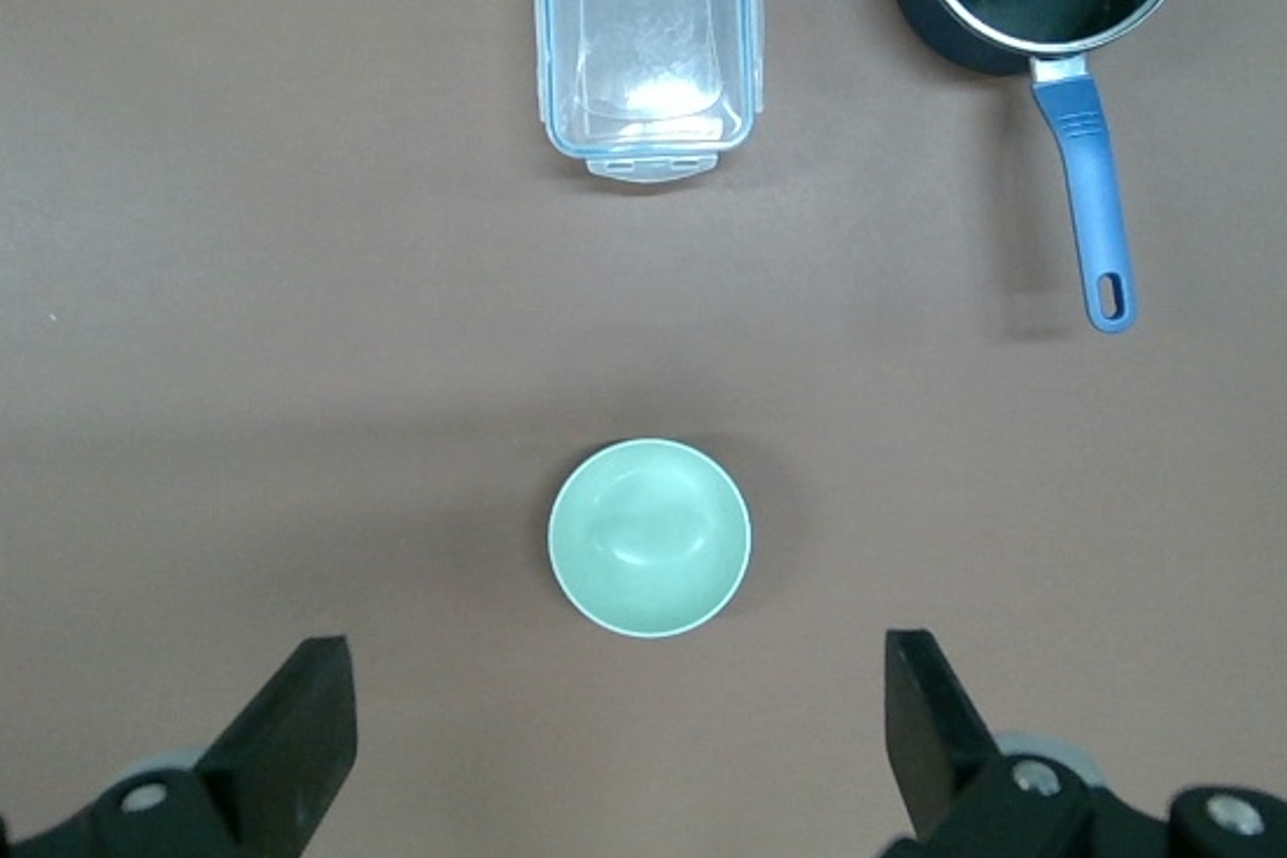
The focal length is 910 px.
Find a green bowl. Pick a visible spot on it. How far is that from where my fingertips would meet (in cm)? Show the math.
Where the fingertips would meet: at (620, 649), depth ≈ 16.4 cm
Green bowl: at (651, 528), depth ≈ 63.5 cm
Forward = object depth − fingertip depth = 63.5 − 16.4 = 47.1 cm
Right of the fingertips ≈ -0.9 cm
Down from the fingertips ≈ 8.6 cm
Distance = √(forward² + right² + down²) = √(47.1² + (-0.9)² + 8.6²) = 47.9 cm
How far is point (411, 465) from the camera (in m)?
0.640
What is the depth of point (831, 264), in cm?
63.3
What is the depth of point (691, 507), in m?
0.633
